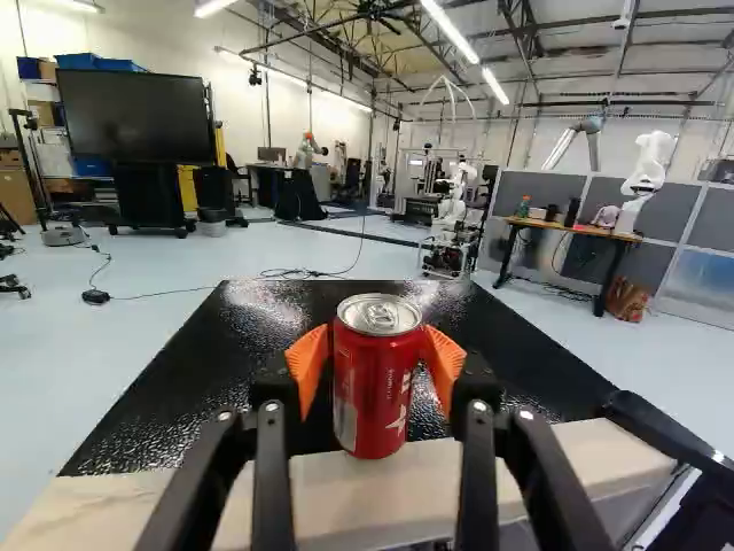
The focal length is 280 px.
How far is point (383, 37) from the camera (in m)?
6.173
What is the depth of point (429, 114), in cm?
748.7
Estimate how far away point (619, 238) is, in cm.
223.0
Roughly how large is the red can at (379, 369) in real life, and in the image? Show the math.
Actual size ~ 11.0 cm
Edges: (379, 294), (379, 457)
Size in pixels = 457 - 294 = 163 px
